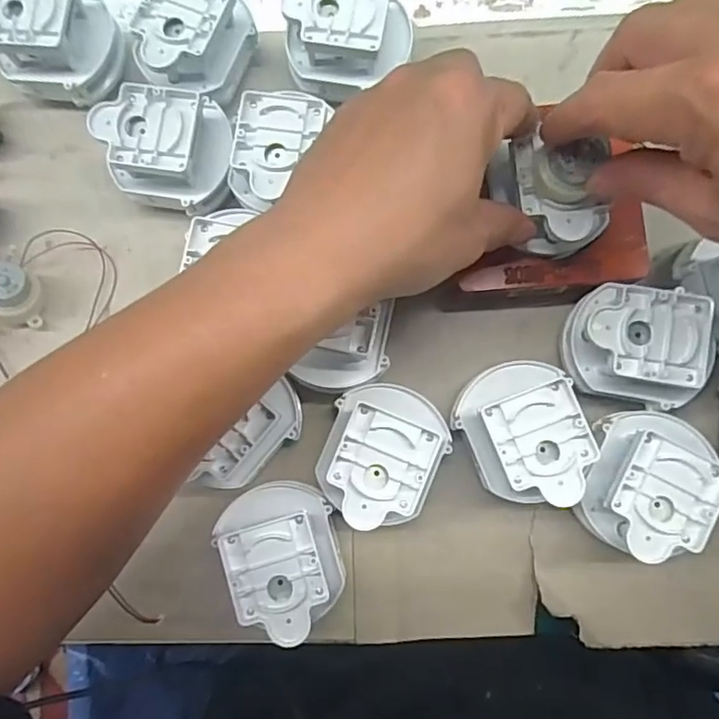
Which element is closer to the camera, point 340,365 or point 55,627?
point 55,627

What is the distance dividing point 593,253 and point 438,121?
14.2 centimetres

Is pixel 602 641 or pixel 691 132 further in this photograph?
pixel 602 641

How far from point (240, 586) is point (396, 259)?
17.1cm

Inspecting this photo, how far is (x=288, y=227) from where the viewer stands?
209mm

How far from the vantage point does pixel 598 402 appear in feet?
1.103

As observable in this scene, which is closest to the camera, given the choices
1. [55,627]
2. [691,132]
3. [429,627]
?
[691,132]

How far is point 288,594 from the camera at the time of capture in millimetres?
273

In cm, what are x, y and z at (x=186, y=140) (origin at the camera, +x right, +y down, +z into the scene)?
(-8.9, -11.3, 29.4)

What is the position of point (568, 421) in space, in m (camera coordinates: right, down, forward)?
(0.099, 0.029, 0.281)

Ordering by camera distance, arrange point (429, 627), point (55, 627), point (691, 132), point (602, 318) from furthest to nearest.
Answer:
point (429, 627) > point (602, 318) > point (55, 627) > point (691, 132)

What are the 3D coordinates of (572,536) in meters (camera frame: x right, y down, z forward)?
(0.115, 0.097, 0.321)

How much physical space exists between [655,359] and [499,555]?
0.428 ft

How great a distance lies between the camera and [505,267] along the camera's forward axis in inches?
12.10

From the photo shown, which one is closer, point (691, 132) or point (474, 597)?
point (691, 132)

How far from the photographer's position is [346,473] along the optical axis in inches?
10.95

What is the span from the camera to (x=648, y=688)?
272 millimetres

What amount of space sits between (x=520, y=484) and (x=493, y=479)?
0.019 meters

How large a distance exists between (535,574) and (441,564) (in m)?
0.049

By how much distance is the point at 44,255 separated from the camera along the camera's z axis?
32.9 cm

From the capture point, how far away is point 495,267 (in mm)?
308

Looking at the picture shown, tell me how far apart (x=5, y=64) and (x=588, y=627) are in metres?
0.446

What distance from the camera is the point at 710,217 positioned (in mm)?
212
